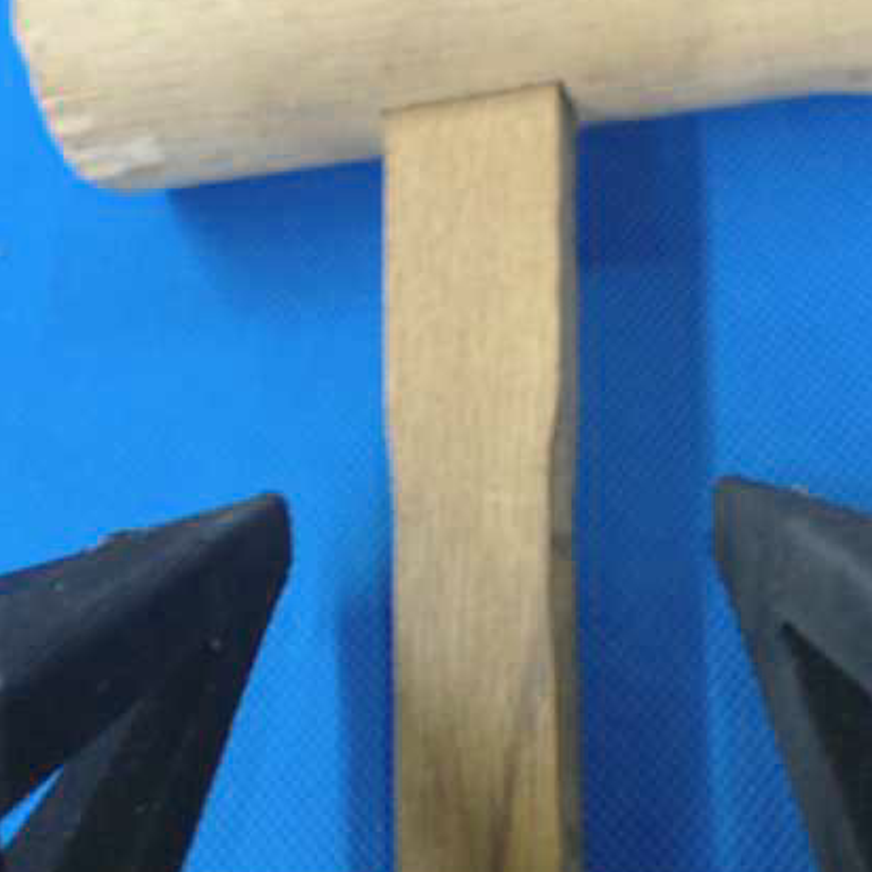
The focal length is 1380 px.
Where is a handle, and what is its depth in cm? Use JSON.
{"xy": [481, 339], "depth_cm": 15.1}
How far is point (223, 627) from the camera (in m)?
0.13
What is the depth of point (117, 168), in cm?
16.3
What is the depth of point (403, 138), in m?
0.16
